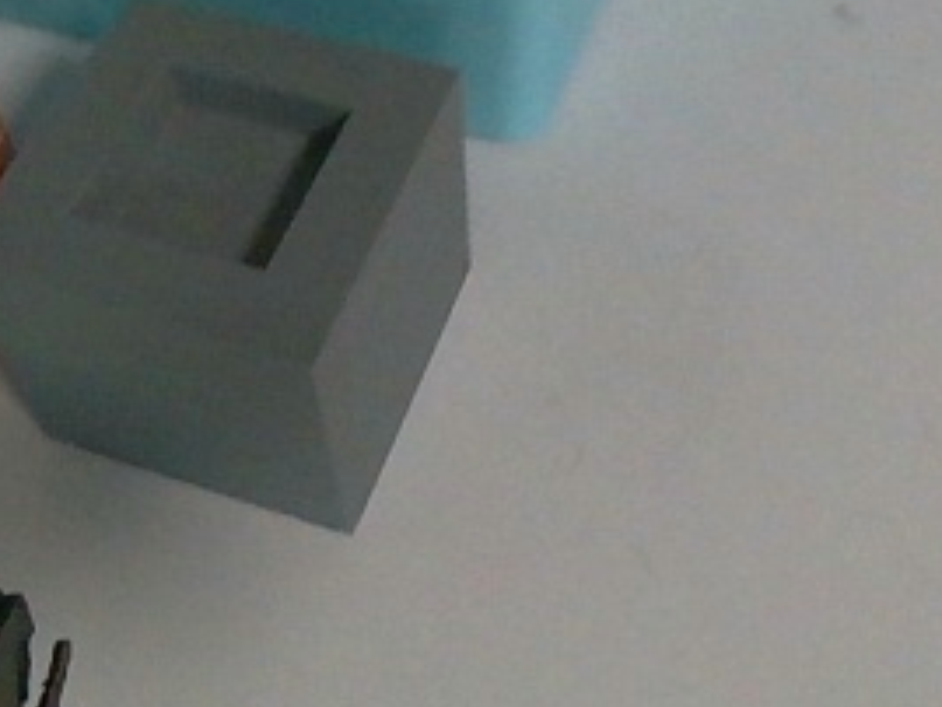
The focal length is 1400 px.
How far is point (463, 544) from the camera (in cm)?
35.3
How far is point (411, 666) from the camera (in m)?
0.335
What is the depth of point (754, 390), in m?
0.376
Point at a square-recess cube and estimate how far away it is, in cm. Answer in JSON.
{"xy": [222, 327], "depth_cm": 29.2}
